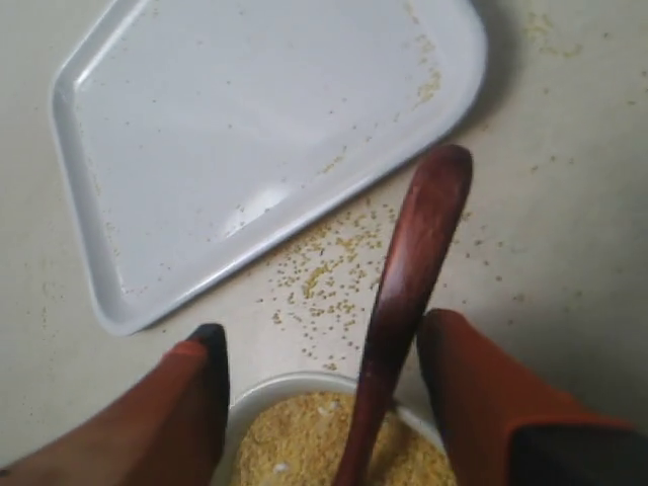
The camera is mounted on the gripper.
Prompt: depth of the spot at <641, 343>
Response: roughly 15.1 cm

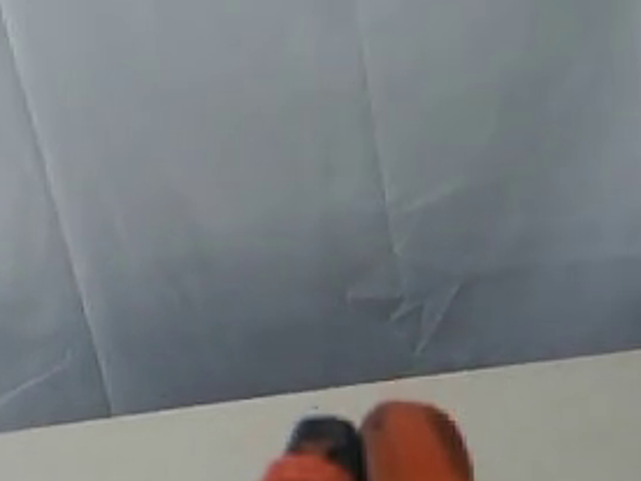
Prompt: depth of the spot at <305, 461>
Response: roughly 10.6 cm

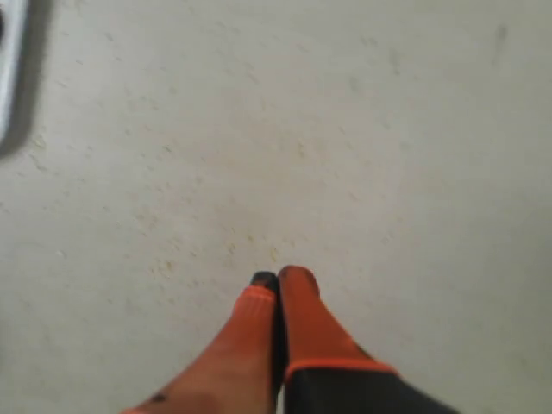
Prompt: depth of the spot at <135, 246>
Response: roughly 26.5 cm

